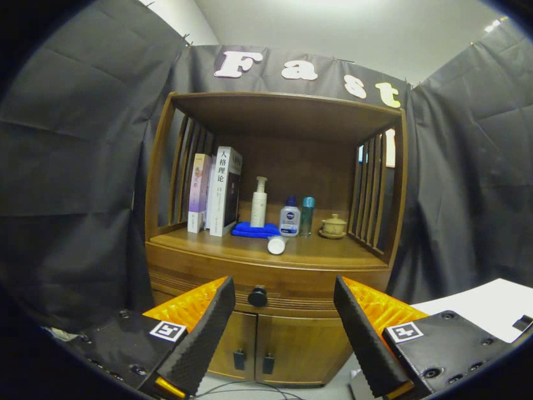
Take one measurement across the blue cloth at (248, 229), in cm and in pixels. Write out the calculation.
Real span: about 13.3 cm
Edge pixels: (232, 228), (279, 232)
Span in the image = sqrt((279 - 232)^2 + (232 - 228)^2) = 47 px
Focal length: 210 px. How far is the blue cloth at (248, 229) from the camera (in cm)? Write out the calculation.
Depth = focal length * real span / span in the image = 210 * 13.3 / 47 = 59.4 cm
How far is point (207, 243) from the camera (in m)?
0.452
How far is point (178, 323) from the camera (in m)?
0.072
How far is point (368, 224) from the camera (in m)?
0.544
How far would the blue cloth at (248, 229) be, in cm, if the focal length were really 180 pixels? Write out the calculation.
Depth = focal length * real span / span in the image = 180 * 13.3 / 47 = 50.9 cm
